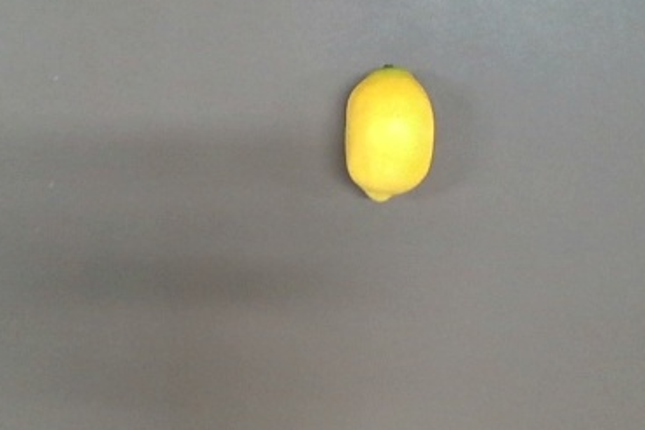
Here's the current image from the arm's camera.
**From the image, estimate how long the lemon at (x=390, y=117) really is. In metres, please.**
approx. 0.086 m

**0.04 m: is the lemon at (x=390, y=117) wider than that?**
yes

